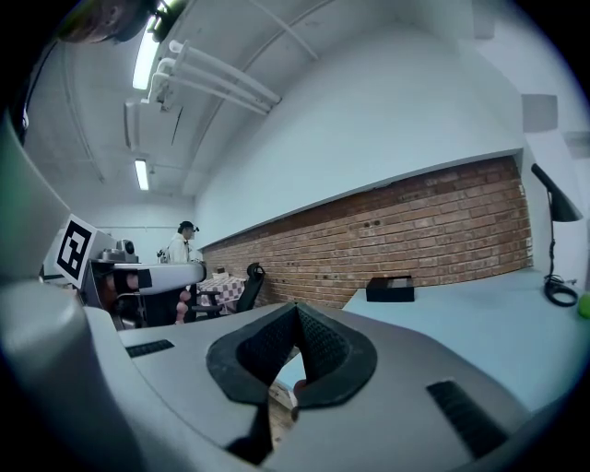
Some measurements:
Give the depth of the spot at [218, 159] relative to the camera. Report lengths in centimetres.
I'd say 241.1 centimetres.
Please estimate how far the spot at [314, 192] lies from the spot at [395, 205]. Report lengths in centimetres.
About 55.8 centimetres, straight-line.
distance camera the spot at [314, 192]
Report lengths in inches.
38.9 inches.
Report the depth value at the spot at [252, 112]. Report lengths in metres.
1.631 metres.
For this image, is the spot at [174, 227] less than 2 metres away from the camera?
no
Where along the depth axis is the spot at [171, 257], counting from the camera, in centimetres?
133.8 centimetres from the camera.
